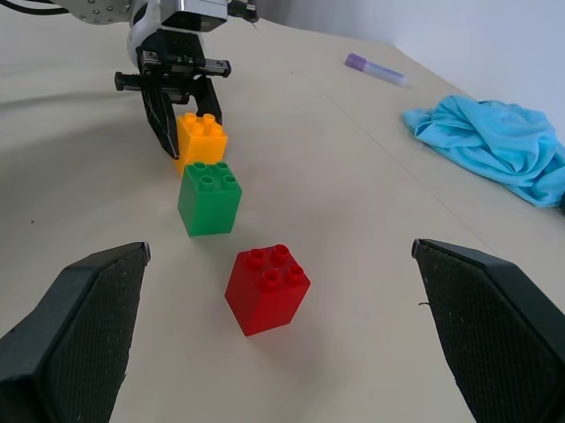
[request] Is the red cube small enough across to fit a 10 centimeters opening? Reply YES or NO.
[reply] YES
